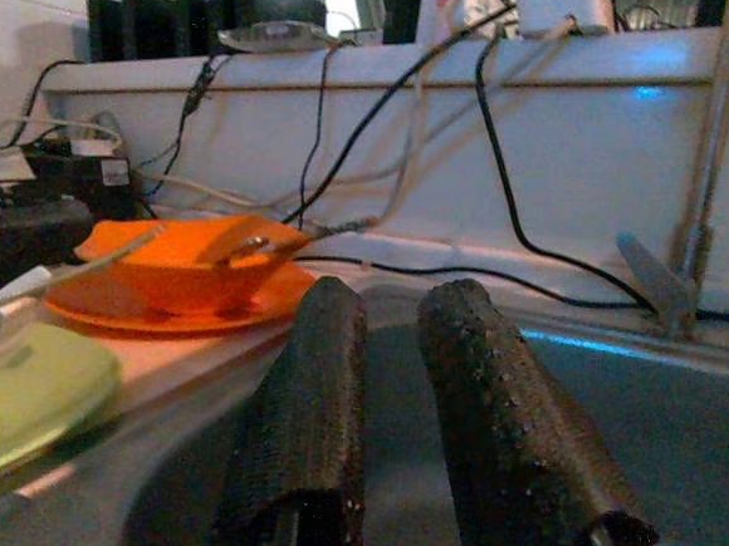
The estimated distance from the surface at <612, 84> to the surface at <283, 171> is 35 centimetres.
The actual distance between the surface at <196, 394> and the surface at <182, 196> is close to 45 centimetres.
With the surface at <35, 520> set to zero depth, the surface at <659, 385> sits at 17 centimetres.
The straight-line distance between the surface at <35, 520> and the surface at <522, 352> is 21 centimetres.
